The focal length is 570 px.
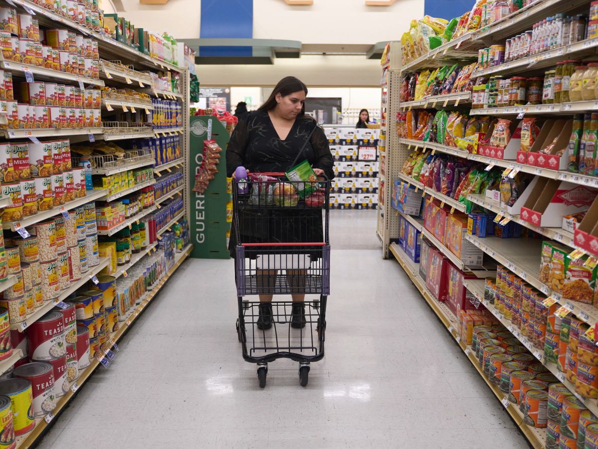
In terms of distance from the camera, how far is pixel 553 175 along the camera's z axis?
2.48 m

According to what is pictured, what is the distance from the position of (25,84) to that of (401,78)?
14.1 ft

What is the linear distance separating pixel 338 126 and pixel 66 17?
7953mm

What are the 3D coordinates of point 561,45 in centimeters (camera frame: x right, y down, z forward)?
(115, -78, 251)

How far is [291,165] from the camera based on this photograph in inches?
152

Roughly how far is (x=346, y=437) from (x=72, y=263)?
1722 mm

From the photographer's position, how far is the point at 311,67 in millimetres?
13080

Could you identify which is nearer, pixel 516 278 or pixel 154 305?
pixel 516 278

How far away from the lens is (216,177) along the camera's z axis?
251 inches

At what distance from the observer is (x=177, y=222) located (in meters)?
6.11

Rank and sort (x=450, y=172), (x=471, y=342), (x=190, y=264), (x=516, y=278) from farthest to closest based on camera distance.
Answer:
(x=190, y=264) → (x=450, y=172) → (x=471, y=342) → (x=516, y=278)

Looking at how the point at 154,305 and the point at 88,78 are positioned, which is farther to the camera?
the point at 154,305

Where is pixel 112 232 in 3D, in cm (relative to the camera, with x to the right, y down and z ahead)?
(-123, 6, 371)

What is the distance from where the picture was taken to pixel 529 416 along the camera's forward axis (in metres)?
2.73

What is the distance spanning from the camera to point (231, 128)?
7.09 metres

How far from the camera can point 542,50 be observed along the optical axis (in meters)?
2.69

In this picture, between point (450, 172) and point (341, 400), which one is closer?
point (341, 400)

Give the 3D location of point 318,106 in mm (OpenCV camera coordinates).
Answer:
(476, -2930, 14060)

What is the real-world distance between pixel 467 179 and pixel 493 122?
0.49 m

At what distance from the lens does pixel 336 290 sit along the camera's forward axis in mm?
5364

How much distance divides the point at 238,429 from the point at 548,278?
5.52 ft

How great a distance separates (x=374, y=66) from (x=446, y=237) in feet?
31.0

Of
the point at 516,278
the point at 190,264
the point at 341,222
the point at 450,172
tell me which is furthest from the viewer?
the point at 341,222
